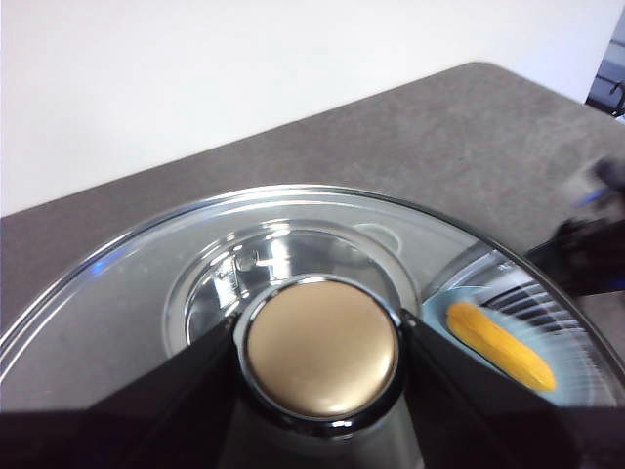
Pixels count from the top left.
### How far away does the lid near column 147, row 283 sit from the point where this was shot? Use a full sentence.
The depth at the lid near column 147, row 283 is 0.171 m.

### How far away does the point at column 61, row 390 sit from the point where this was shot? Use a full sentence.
The depth at the point at column 61, row 390 is 0.149 m.

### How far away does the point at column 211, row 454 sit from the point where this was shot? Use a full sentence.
The depth at the point at column 211, row 454 is 0.100 m.

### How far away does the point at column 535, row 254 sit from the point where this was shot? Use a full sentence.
The depth at the point at column 535, row 254 is 0.429 m.

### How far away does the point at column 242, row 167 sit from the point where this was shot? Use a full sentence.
The depth at the point at column 242, row 167 is 0.800 m.

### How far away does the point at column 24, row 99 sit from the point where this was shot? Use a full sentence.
The depth at the point at column 24, row 99 is 0.633 m.

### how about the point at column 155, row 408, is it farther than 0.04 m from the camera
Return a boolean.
True

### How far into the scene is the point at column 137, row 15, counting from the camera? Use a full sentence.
The picture puts the point at column 137, row 15 at a depth of 0.645 m.

